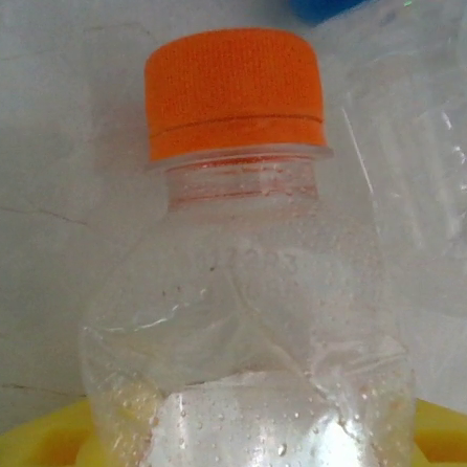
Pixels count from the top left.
Tell me the width of the orange cap in the real world. [millimetres]
Answer: Close to 19 mm.
Can you estimate how long the orange cap is? [millimetres]
Answer: Estimated 30 mm.
the depth at the bottle @ (247,376)? [millimetres]
Answer: Roughly 54 mm from the viewpoint.
